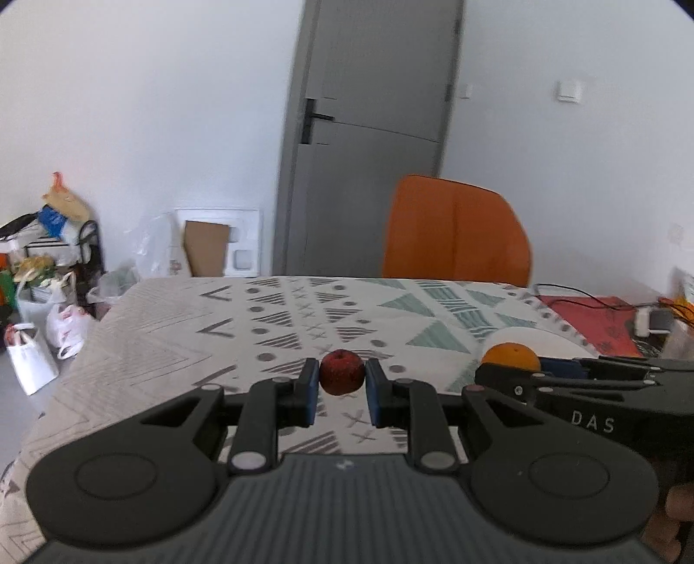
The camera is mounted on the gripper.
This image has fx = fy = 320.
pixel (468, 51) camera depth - 1.305 metres
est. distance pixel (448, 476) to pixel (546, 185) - 1.267 metres
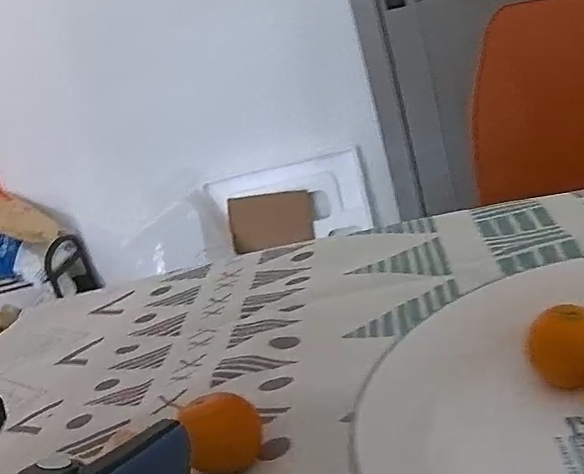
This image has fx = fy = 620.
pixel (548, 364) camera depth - 0.247 metres
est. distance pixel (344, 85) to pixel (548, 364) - 1.477 metres
